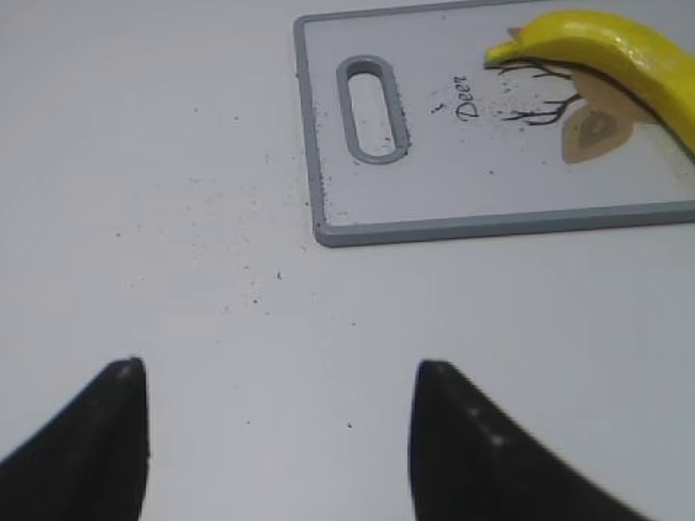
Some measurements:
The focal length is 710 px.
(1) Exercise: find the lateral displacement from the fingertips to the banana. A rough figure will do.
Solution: 9 inches to the right, more or less.
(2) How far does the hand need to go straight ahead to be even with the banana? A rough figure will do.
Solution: About 15 inches, forward only.
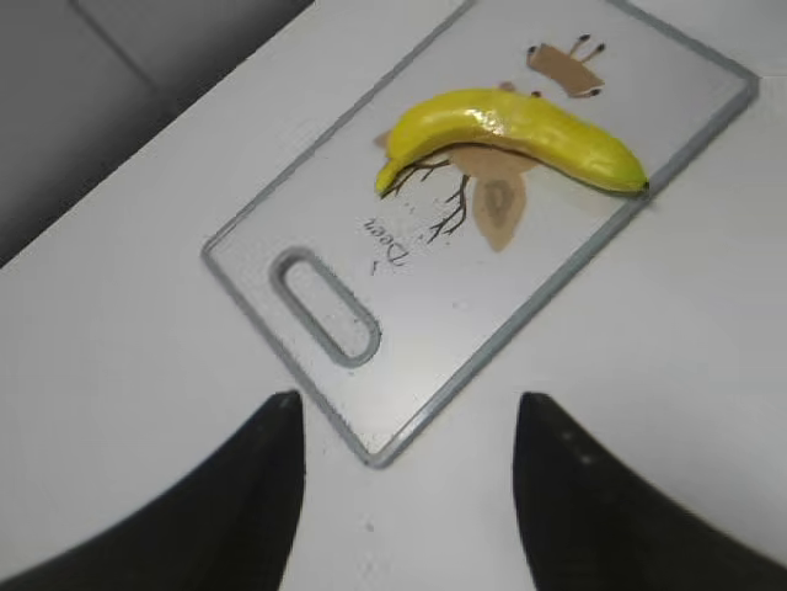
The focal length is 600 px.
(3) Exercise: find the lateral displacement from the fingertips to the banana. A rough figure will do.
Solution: 3 inches to the right, more or less.
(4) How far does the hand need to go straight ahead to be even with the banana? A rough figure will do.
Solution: About 13 inches, forward only.
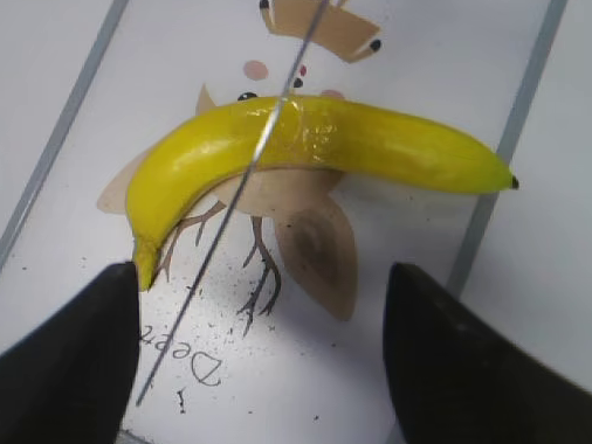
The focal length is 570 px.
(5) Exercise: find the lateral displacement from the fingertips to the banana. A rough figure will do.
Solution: 1 inch to the right, more or less.
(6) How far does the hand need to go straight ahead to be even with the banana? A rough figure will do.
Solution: About 6 inches, forward only.
